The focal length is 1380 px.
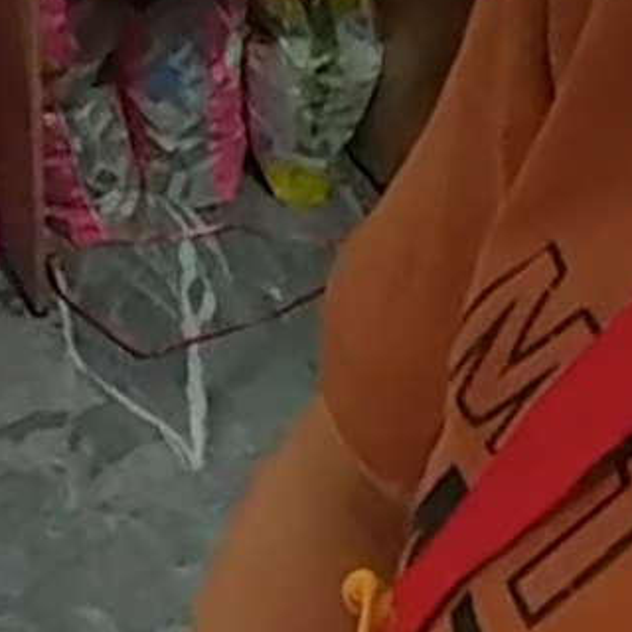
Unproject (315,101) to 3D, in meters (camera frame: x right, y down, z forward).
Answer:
(-0.003, -0.324, 2.125)

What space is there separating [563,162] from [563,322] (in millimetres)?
29

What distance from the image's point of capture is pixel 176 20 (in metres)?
1.95

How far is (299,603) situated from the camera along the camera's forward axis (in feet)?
1.16

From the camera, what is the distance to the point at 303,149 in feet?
7.12

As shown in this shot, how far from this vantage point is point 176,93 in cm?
202.6

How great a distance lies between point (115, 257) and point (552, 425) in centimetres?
186.9

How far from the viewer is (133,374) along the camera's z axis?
1.89 metres

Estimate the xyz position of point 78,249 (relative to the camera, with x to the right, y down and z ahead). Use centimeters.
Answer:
(-35.1, -9.8, 201.9)

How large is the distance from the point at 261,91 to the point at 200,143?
119mm

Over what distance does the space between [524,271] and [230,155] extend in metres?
1.91

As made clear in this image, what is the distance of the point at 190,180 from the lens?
2117mm

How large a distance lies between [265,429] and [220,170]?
480mm

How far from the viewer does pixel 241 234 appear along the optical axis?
83.29 inches

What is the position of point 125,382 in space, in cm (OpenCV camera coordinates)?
(-26.1, 9.0, 187.6)

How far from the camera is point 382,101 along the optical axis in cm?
207.5

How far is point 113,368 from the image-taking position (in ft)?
6.17

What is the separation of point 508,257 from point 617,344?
0.04 meters
